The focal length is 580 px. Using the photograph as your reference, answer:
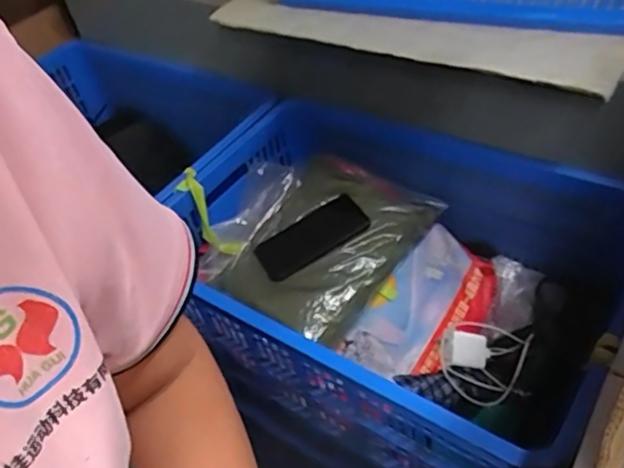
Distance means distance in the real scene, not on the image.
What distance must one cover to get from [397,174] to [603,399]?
546 mm

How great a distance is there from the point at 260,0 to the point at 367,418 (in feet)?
2.08

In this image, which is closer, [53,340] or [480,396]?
[53,340]

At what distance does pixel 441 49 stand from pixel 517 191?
235mm

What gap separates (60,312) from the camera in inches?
9.08

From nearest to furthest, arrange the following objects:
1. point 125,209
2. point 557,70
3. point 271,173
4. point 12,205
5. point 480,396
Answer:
point 12,205 → point 125,209 → point 557,70 → point 480,396 → point 271,173

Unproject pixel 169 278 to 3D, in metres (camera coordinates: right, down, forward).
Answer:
(-0.084, 0.027, 0.346)

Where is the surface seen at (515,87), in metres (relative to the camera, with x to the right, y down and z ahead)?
(0.239, -0.172, 0.688)

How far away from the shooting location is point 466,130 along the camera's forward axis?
804 mm

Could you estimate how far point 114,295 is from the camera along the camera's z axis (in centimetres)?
28.1

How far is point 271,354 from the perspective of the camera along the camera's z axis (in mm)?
746

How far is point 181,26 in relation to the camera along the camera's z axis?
1.09 metres

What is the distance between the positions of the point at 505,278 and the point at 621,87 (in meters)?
0.33

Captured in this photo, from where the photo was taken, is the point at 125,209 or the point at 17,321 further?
the point at 125,209

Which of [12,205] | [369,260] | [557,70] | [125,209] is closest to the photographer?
[12,205]

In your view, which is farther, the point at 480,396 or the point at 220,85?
the point at 220,85

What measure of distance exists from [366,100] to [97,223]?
0.67 meters

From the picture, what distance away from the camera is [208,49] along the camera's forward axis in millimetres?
1076

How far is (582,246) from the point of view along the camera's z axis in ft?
2.65

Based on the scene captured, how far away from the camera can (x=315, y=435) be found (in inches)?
32.53

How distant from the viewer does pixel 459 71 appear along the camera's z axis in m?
0.71

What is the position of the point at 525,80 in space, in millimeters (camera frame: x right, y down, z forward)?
(245, -176, 671)

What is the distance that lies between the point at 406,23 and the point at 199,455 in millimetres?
626
